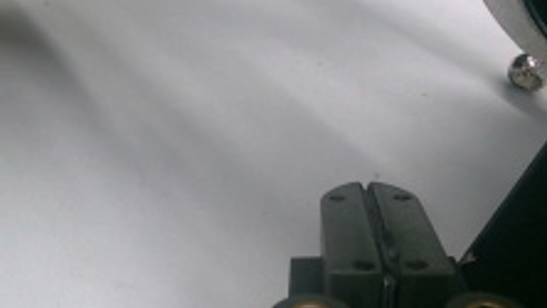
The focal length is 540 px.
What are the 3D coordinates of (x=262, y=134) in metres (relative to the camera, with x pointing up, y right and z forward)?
(0.006, -0.003, 0.161)

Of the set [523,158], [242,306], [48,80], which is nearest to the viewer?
[242,306]

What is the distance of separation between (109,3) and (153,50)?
33 mm

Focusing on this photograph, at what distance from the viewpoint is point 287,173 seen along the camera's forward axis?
151mm

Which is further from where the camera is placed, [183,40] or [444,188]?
[183,40]

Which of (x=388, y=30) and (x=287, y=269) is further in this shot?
(x=388, y=30)

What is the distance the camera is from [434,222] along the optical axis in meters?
0.139

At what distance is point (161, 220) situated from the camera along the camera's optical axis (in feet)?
0.469

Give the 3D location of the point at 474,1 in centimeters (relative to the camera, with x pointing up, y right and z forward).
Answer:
(5.7, 7.5, 19.8)

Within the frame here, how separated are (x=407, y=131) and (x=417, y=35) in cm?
4.5

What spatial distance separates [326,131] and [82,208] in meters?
0.071

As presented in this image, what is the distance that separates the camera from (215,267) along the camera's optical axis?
0.438ft

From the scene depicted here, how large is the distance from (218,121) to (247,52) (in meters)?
0.032

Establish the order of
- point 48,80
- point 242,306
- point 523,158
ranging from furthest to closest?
point 48,80 → point 523,158 → point 242,306

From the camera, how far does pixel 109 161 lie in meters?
0.157

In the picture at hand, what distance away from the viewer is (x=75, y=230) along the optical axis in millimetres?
142

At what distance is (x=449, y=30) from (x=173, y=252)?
0.400 feet

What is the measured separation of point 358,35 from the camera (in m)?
0.187

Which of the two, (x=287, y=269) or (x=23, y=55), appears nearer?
(x=287, y=269)

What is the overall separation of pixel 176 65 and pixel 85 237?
67 millimetres

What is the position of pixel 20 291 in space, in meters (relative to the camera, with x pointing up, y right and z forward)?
(-0.033, -0.060, 0.132)

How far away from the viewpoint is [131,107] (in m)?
0.170

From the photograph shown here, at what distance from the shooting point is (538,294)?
75 millimetres
